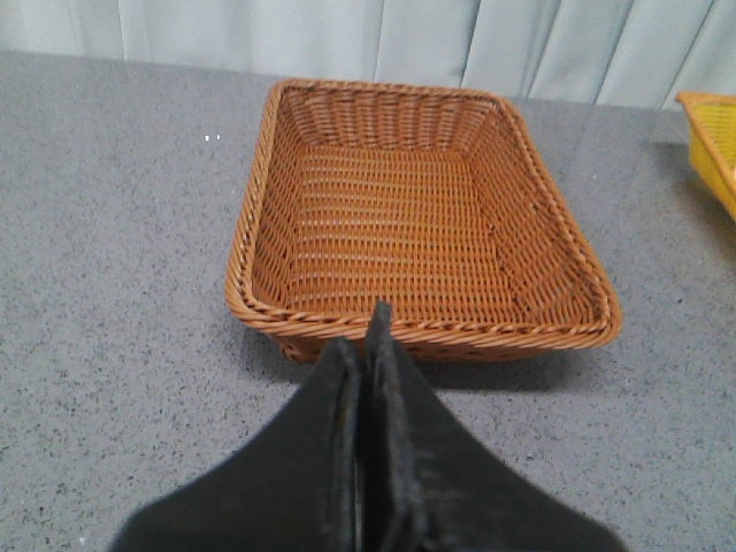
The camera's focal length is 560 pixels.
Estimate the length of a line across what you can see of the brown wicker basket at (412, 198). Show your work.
Real span ≈ 24.3 cm
Opposite edges: (239, 220), (573, 220)
Apparent span = 573 − 239 = 334 px
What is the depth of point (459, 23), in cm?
69.6
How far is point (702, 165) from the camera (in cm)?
58.4
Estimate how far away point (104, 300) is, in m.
0.40
